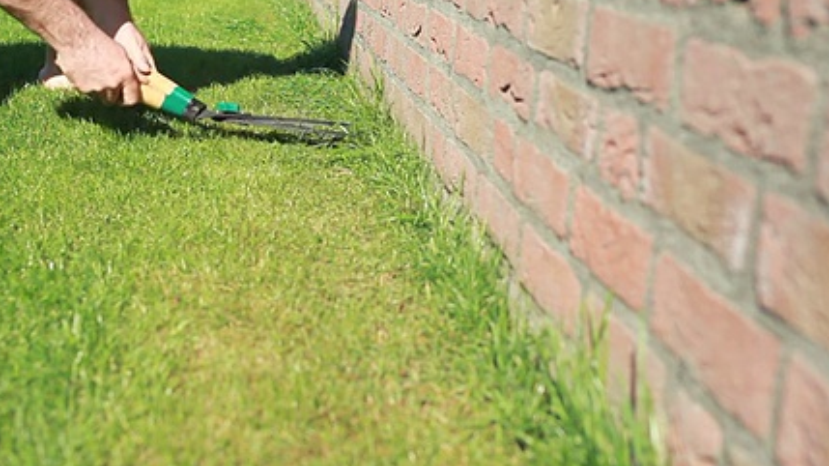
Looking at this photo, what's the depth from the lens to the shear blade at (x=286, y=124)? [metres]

1.8 m

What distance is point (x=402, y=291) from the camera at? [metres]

1.4 m

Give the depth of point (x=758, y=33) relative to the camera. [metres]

1.0 m

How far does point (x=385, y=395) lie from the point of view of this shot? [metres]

1.3 m

